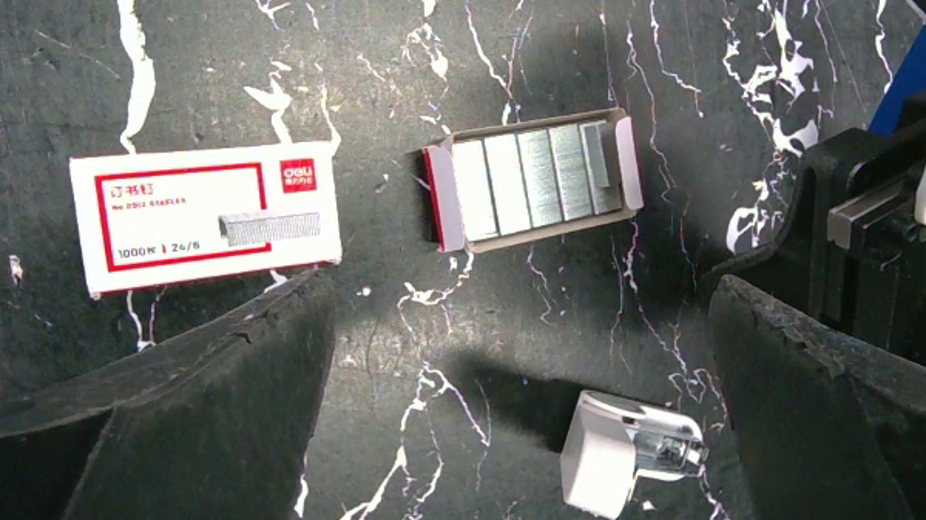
Q1. What's the spacing between the jaw tips and the red-and-white box located at (195, 215)? Give it in mm.
A1. 103

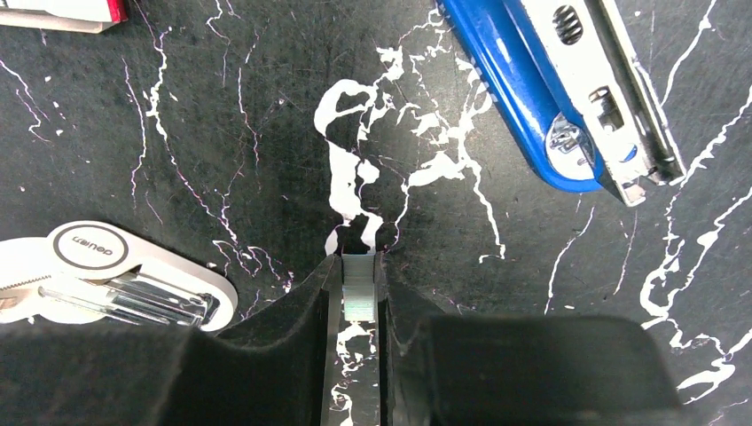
Q2. What's the spacing between the jaw tips and the stapler located at (565, 77)? Give it in mm.
A2. 94

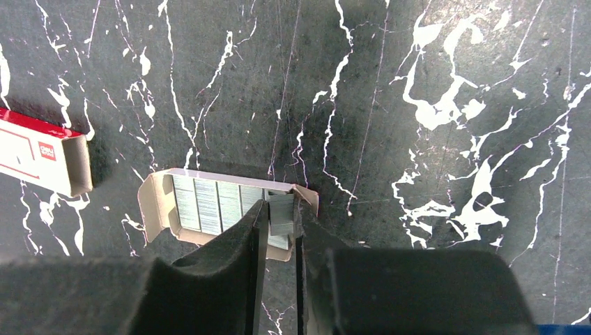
Q3. What's the spacing between the jaw tips and the red-and-white cardboard box located at (44, 149)? Give it in mm.
A3. 133

